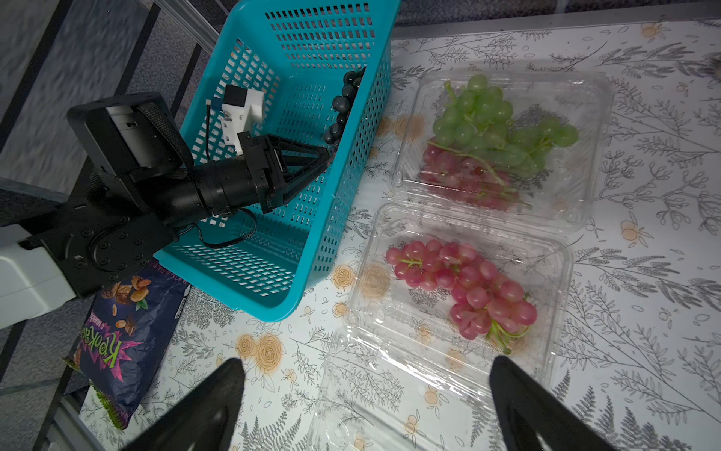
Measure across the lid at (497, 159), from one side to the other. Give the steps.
Real span ≈ 16.7 cm
Edges: (486, 216), (516, 73)
Span in the image = sqrt((516 - 486)^2 + (216 - 73)^2) = 146 px
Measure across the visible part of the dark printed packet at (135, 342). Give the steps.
Real span ≈ 14.0 cm
Edges: (86, 321), (163, 355)
Span in the image = sqrt((163 - 86)^2 + (355 - 321)^2) = 84 px
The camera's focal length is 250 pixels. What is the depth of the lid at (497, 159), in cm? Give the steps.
Distance = focal length * real span / span in the image = 250 * 16.7 / 146 = 28.6 cm
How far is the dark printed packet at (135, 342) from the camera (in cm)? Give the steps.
Distance = focal length * real span / span in the image = 250 * 14.0 / 84 = 41.7 cm
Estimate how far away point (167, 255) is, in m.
0.296
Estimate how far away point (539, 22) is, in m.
0.307
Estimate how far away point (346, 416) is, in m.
0.287
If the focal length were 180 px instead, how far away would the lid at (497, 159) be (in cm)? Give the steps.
Distance = focal length * real span / span in the image = 180 * 16.7 / 146 = 20.6 cm
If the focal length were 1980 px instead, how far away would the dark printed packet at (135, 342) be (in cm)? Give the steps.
Distance = focal length * real span / span in the image = 1980 * 14.0 / 84 = 330.0 cm
